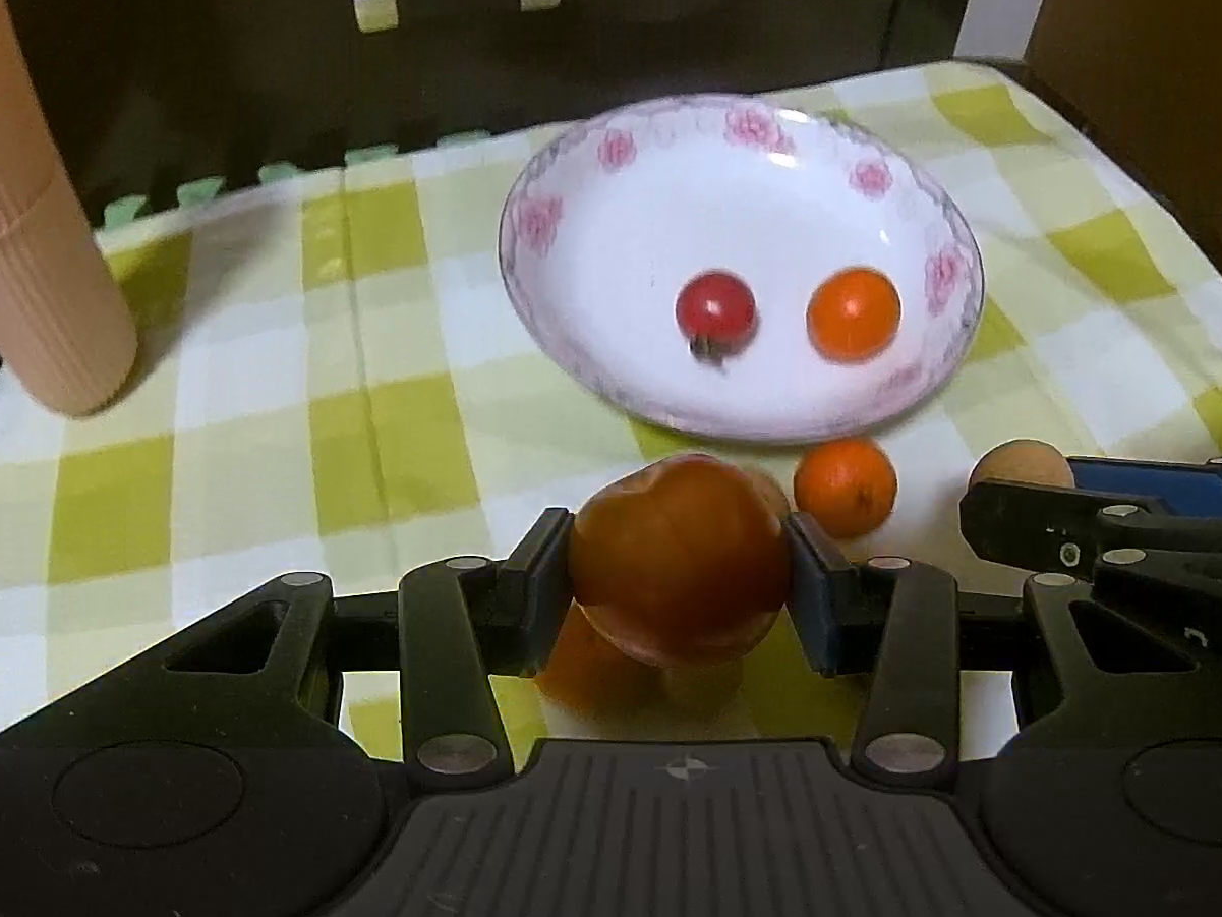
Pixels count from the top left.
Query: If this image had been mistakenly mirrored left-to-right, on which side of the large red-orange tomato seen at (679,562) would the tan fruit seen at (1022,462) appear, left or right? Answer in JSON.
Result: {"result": "left"}
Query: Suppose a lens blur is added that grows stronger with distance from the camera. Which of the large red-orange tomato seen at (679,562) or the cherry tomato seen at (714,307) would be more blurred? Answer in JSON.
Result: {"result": "the cherry tomato"}
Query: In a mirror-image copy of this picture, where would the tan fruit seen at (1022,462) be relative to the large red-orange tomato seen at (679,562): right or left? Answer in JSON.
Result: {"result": "left"}
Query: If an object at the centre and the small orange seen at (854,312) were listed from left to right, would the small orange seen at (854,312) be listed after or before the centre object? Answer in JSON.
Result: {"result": "after"}
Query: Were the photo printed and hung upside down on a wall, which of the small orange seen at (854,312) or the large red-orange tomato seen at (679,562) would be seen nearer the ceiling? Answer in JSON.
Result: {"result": "the large red-orange tomato"}
